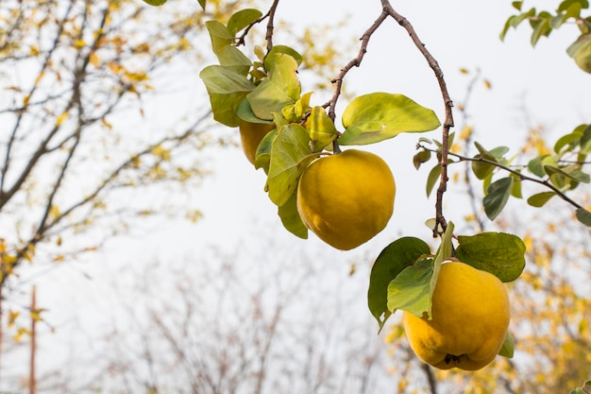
At what distance from the camera does the curved branch at (352, 64) appear?
About 0.695 m

what is distance of the green leaf at (383, 118) to the camera
About 0.677 m

Depth of the point at (355, 191) from the viewer?
About 0.664 m

I'd like the distance from the camera to the yellow quince fruit at (461, 319).
About 0.647 m

distance from camera to the point at (404, 259)?
About 0.697 m

Estimate how far from the lens the point at (359, 193) is.
About 0.665 m

